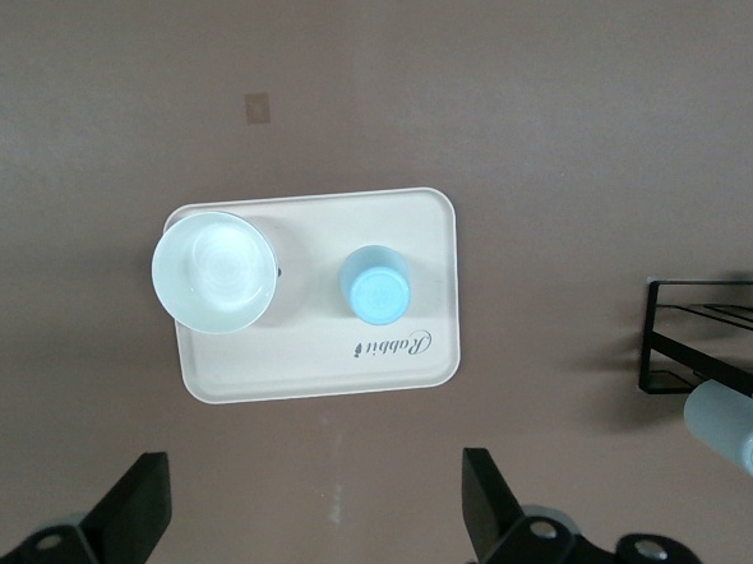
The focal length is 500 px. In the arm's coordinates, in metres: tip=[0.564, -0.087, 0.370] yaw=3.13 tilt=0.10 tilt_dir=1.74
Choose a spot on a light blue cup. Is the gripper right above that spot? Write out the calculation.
Light blue cup: at (375, 289)
Going straight down, the gripper lands at: (334, 264)
Gap right in the picture: about 0.039 m
Gap up in the picture: about -0.008 m
Picture right, in the arm's axes = (cos(yaw), sin(yaw)) = (cos(3.13), sin(3.13)) = (-1.000, 0.012)
Picture up, in the arm's axes = (-sin(yaw), cos(yaw)) = (-0.012, -1.000)
Move = gap right * picture right + gap up * picture up = 0.039 * (-1.000, 0.012) + (-0.008) * (-0.012, -1.000) = (-0.039, 0.008) m
Target = tip + move = (0.564, -0.087) + (-0.039, 0.008) = (0.525, -0.079) m
Distance to move = sqrt((-0.039)^2 + 0.008^2) = 0.040 m
Lined up (within 0.02 m)? 0.040 >= 0.02, so no
